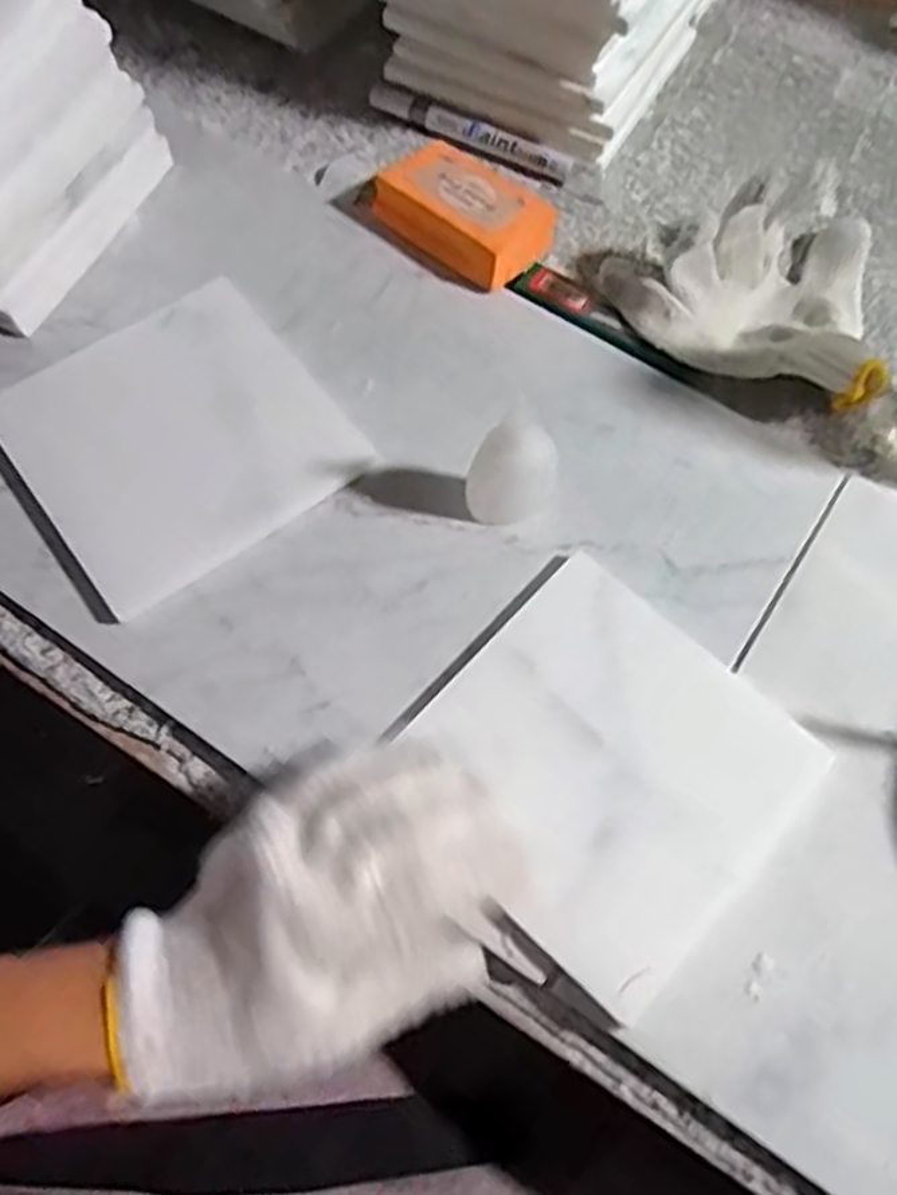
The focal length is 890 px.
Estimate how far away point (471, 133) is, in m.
0.57
